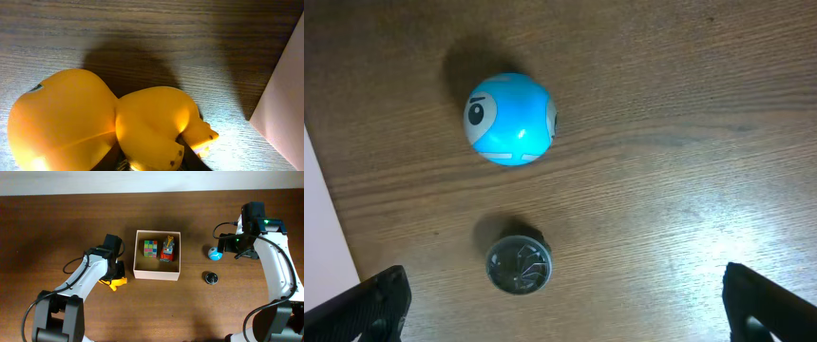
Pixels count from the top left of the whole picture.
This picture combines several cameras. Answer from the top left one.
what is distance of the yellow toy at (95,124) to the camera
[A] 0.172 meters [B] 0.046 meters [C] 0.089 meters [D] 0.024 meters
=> [C]
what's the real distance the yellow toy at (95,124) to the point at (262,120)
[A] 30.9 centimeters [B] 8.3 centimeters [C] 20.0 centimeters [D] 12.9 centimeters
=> [D]
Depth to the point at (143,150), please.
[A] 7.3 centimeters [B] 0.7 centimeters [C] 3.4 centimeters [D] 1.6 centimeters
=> [A]
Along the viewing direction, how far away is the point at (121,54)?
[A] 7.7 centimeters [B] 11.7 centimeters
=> [B]
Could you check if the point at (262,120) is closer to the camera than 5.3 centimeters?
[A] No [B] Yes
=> [A]
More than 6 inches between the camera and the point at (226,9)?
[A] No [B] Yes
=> [A]
